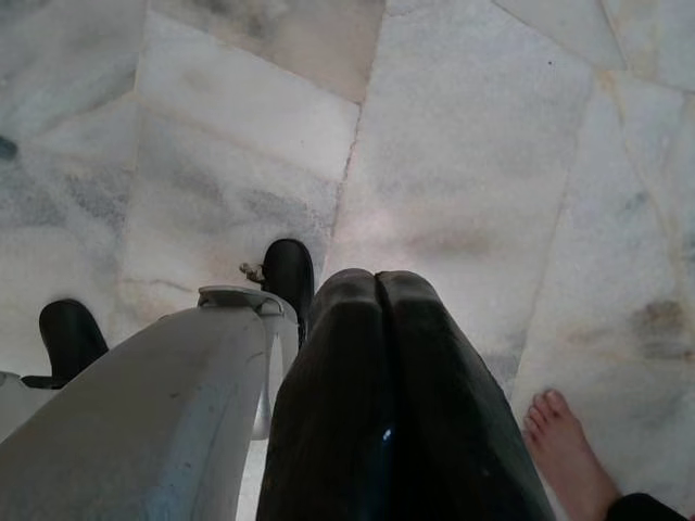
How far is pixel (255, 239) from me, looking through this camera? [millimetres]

about 625 mm

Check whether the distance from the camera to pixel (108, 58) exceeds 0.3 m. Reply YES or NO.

YES

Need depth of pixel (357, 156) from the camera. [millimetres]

about 628 mm

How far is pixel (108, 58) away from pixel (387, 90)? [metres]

about 0.385 m

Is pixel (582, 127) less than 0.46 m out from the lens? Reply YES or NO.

NO

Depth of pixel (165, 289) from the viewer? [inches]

about 24.5 in

